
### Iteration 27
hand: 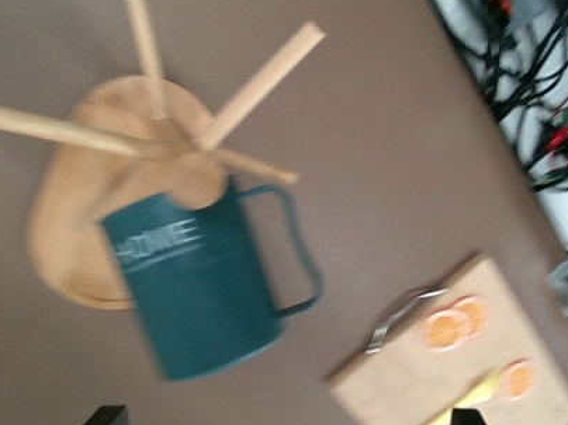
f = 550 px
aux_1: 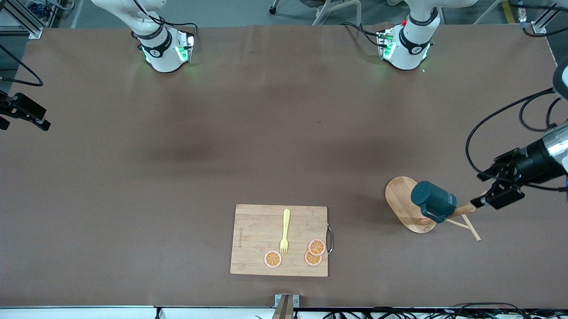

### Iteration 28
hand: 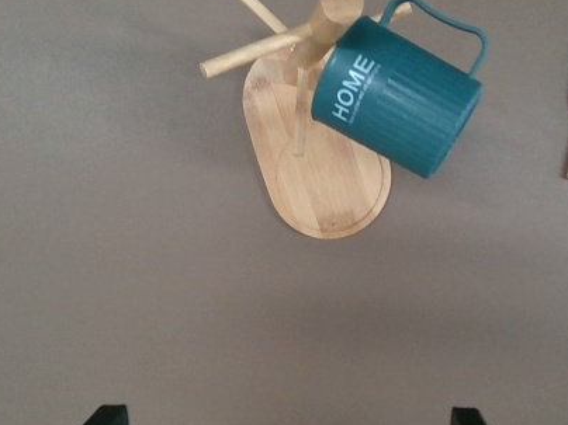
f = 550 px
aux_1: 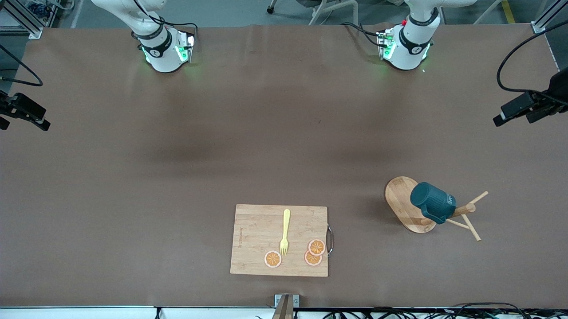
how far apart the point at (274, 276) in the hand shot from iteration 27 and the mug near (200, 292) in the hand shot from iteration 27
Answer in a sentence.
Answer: The mug near (200, 292) in the hand shot from iteration 27 lies at a distance from the point at (274, 276) in the hand shot from iteration 27 of about 11.5 in.
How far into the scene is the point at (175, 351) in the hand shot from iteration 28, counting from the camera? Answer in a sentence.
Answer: The z-distance from the camera to the point at (175, 351) in the hand shot from iteration 28 is 24.3 in.
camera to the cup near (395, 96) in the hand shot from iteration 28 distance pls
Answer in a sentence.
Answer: In camera coordinates, the cup near (395, 96) in the hand shot from iteration 28 has a depth of 14.0 in.
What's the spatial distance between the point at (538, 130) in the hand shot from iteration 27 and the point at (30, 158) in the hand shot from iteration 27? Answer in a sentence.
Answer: Between the point at (538, 130) in the hand shot from iteration 27 and the point at (30, 158) in the hand shot from iteration 27, the distance is 21.1 in.
